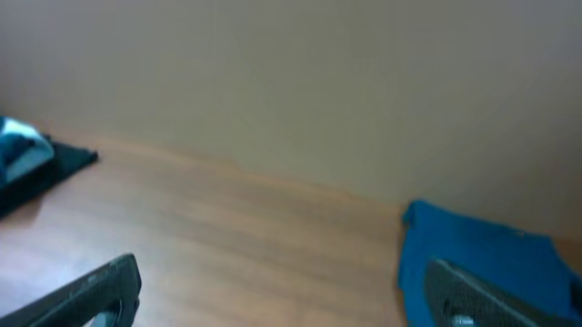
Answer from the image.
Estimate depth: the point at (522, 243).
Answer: About 49.4 centimeters
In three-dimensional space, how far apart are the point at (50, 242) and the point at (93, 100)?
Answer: About 37.5 centimeters
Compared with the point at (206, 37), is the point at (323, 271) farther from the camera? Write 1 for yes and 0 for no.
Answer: 0
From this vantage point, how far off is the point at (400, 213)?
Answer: About 57.9 centimeters
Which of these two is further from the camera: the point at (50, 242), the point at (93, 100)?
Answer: The point at (93, 100)
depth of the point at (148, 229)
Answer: About 49.8 centimeters
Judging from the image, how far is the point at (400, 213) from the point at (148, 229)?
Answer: About 46.5 centimeters
